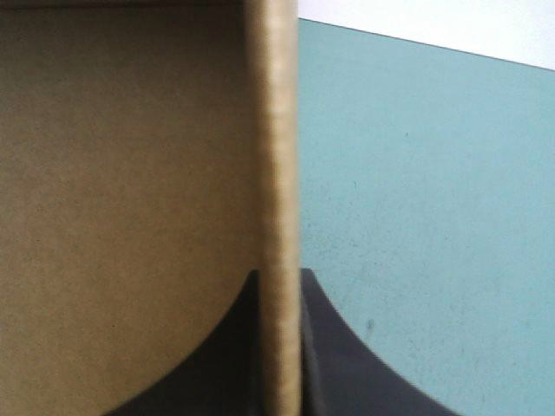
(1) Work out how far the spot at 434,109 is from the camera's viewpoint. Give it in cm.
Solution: 51 cm.
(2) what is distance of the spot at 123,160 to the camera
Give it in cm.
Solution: 15 cm.
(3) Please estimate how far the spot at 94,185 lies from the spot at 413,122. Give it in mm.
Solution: 421 mm.
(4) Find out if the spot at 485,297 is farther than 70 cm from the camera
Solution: No.
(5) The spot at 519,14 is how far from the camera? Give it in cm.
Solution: 54 cm.
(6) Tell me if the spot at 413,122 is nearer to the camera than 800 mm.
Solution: Yes.
